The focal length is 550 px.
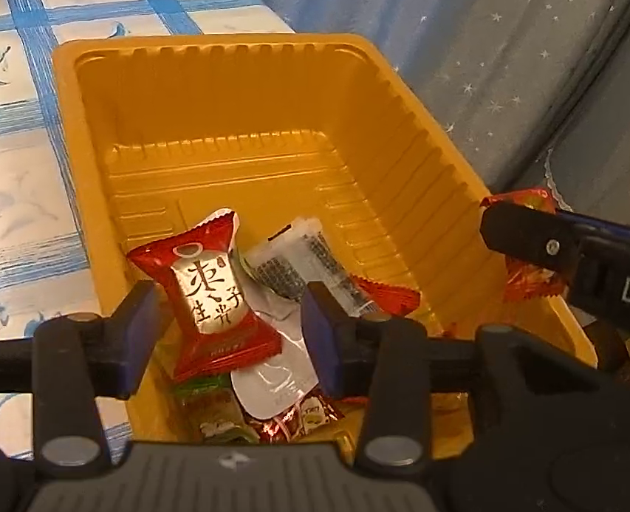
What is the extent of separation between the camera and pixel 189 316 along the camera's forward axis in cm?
22.5

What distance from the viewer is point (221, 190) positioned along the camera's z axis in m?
0.334

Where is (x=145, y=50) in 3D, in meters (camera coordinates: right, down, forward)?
(-0.096, -0.117, 0.292)

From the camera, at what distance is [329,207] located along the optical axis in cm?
35.6

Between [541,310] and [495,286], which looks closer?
[541,310]

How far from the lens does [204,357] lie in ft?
0.755

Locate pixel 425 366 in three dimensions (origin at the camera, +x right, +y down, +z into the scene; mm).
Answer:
(18, 18, 89)

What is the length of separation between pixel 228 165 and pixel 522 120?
1.044m

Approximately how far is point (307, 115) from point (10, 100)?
0.206m

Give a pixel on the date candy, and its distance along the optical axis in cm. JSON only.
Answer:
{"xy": [215, 297], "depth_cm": 22.7}

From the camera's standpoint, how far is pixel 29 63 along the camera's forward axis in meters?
0.339

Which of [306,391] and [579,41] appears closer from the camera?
[306,391]

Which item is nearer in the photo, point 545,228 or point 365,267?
point 545,228

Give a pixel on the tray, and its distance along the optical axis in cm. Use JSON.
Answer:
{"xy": [225, 55], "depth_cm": 31.9}

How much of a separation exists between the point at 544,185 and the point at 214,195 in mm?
1073

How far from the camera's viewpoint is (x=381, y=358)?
3.63 inches

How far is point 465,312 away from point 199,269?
161 millimetres

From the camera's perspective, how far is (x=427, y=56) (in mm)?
1078

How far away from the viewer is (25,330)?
24.2 centimetres
